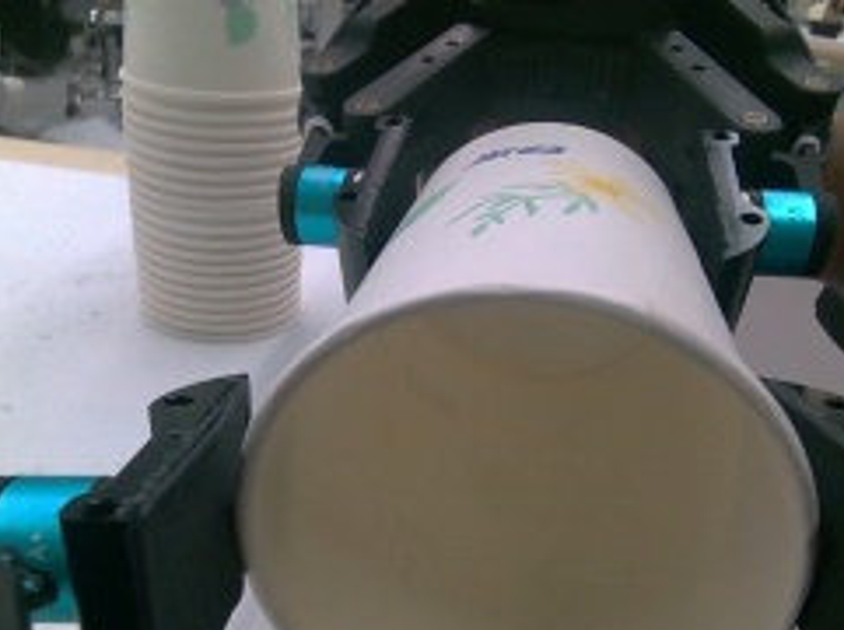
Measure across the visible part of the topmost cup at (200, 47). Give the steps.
Real size ≈ 6.2 cm
Endpoints: (127, 47), (299, 47)
Size in pixels = 299 − 127 = 172 px
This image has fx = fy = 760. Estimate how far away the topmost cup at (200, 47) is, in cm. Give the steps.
Distance = focal length × real size ÷ size in pixels = 760 × 6.2 ÷ 172 = 27.4 cm
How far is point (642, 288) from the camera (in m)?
0.072
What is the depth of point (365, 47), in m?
0.165
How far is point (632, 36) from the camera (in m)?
0.168
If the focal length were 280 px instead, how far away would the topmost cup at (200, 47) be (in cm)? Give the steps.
Distance = focal length × real size ÷ size in pixels = 280 × 6.2 ÷ 172 = 10.1 cm
